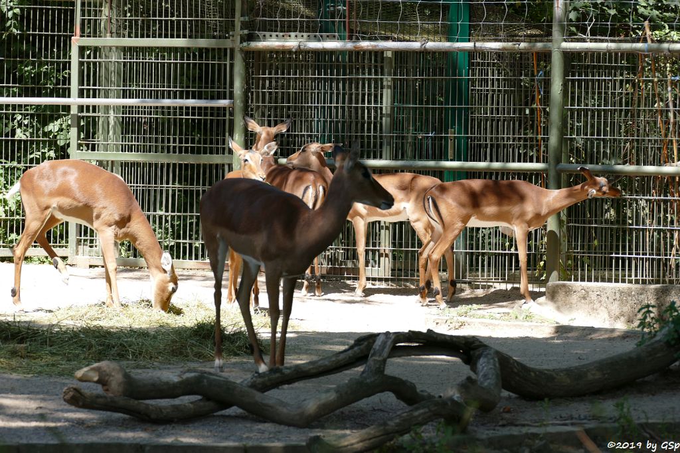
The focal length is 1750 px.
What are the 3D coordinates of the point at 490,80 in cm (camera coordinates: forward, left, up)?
(2256, -194, 188)

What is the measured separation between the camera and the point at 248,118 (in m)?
22.6

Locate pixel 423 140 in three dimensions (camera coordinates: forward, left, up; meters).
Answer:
(23.20, -1.10, 1.13)

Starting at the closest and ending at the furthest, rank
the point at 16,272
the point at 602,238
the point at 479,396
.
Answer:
the point at 479,396 → the point at 16,272 → the point at 602,238

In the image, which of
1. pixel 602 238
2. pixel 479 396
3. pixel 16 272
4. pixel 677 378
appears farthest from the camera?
pixel 602 238

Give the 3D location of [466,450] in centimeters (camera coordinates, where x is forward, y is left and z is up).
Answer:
(814, -59, -104)

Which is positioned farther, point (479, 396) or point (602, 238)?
point (602, 238)

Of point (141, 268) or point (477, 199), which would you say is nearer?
point (477, 199)

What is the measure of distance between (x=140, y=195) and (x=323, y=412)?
1619 cm

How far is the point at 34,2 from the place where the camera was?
2648 centimetres

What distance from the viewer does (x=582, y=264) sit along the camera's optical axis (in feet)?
70.7

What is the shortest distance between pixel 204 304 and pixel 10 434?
9.41 metres

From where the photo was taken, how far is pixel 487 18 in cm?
2553

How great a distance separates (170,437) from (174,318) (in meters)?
7.90

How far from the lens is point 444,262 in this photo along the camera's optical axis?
2417 cm

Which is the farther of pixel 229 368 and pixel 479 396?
pixel 229 368

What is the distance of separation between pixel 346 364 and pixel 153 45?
14.7m

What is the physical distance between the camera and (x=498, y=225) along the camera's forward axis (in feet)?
70.2

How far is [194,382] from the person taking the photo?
8.83 m

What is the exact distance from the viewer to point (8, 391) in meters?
10.5

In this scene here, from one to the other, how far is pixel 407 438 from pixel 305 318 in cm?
959

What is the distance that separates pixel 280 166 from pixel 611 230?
13.6 feet

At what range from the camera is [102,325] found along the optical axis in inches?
597
